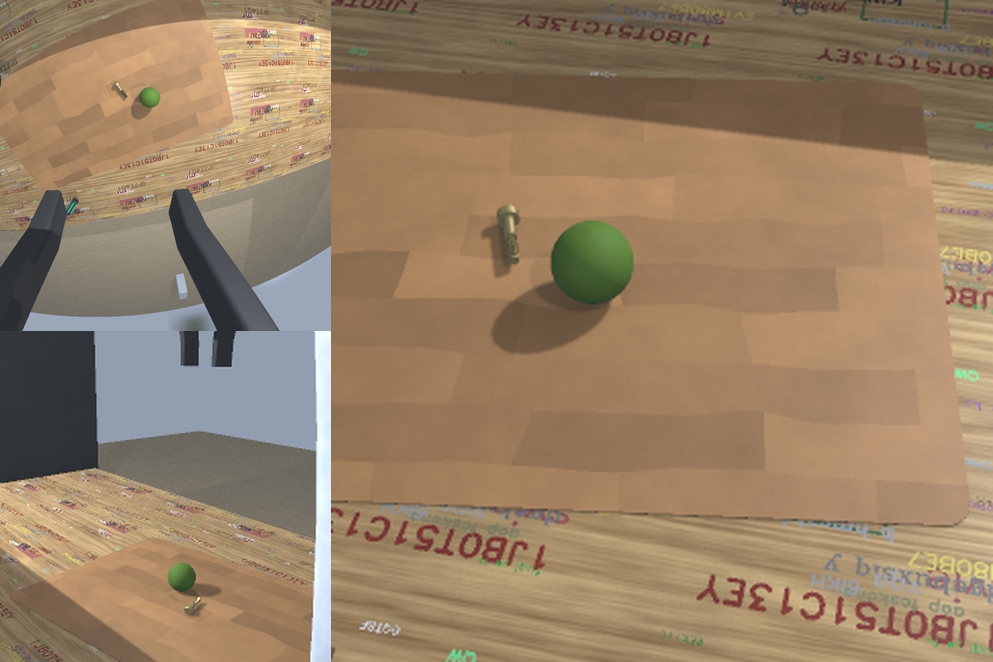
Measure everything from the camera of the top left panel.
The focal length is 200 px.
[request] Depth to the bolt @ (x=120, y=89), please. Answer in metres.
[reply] 0.345 metres
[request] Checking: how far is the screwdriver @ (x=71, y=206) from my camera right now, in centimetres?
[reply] 46.5 centimetres
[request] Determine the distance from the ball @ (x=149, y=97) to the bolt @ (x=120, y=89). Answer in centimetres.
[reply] 6.1 centimetres
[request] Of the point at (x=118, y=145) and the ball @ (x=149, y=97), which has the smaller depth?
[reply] the ball @ (x=149, y=97)
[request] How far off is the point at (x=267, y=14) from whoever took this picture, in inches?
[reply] 12.3 inches
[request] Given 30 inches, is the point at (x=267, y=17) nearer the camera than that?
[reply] yes
